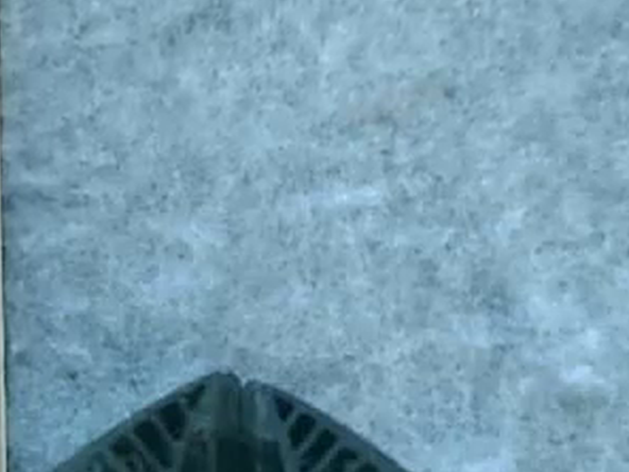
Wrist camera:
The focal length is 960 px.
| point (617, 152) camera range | 15 cm. |
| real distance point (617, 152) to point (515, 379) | 4 cm. |
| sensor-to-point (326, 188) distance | 15 cm. |
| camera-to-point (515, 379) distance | 14 cm. |
